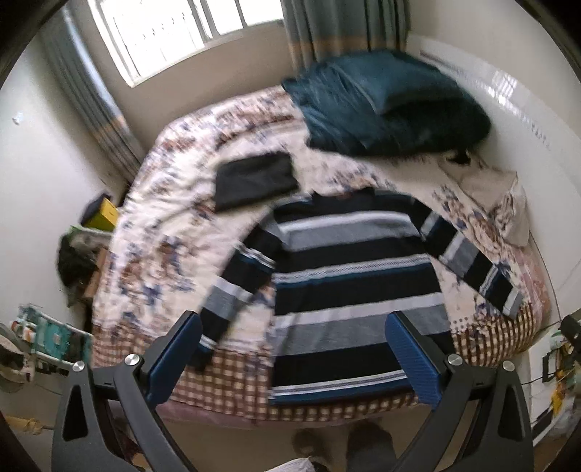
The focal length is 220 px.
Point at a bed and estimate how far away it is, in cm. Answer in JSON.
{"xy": [160, 232], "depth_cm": 83.7}
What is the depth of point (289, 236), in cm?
70.9
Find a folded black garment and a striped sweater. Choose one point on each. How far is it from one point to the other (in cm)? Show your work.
Folded black garment: at (254, 180), depth ≈ 85.2 cm
Striped sweater: at (349, 280), depth ≈ 59.4 cm
Gap in the image plane ≈ 46.7 cm
Depth gap = 85.2 − 59.4 = 25.8 cm
Distance = √(gap in the image plane² + depth gap²) = √(46.7² + 25.8²) = 53.4 cm
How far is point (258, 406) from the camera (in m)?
0.456
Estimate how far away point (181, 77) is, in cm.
132.4
